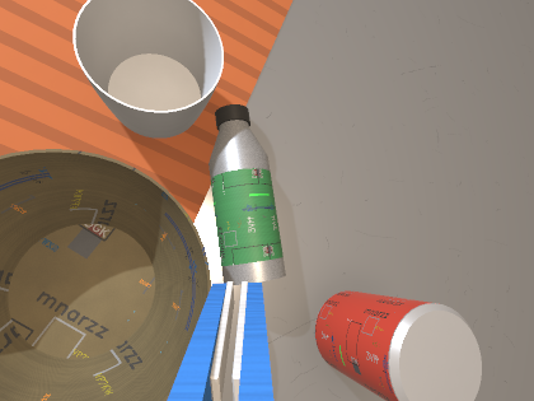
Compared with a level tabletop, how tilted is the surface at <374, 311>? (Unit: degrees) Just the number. 90
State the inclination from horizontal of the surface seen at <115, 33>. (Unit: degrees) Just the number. 81
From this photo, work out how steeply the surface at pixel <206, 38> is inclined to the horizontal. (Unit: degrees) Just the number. 84
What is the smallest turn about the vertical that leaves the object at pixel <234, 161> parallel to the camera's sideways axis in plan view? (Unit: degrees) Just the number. 81
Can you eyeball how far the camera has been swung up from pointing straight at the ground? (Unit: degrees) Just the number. 21
